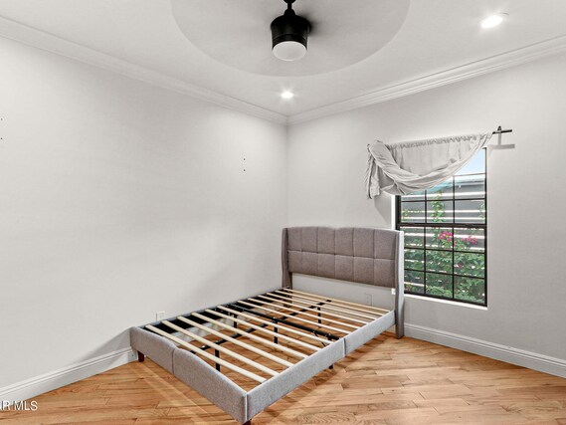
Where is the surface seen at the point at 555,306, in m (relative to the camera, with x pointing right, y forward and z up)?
(2.13, 2.50, -0.73)

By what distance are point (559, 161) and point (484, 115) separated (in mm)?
686

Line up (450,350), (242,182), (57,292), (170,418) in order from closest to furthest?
(170,418) → (57,292) → (450,350) → (242,182)

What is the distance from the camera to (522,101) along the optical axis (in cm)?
264

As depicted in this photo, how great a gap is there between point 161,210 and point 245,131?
1438 millimetres

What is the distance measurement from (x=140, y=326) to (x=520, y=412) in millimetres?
2940

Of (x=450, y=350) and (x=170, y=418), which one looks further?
(x=450, y=350)

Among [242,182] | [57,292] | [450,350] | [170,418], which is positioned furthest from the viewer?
[242,182]

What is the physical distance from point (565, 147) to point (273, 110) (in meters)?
2.96

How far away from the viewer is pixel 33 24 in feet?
7.44

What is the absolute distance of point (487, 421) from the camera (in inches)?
77.9

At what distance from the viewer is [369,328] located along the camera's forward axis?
279 centimetres

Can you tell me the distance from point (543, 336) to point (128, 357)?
346cm

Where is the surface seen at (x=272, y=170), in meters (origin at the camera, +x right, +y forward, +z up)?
(-0.14, 4.23, 0.55)

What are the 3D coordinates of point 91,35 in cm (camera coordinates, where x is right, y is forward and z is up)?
(-142, 240, 131)

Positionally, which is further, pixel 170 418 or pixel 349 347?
pixel 349 347

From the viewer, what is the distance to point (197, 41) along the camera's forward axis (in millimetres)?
1674

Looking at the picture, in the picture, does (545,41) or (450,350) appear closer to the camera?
(545,41)

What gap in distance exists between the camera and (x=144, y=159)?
297 centimetres

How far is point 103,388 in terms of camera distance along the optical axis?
244cm

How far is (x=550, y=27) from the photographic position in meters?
2.28

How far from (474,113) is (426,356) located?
7.29 feet

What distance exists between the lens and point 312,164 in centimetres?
416
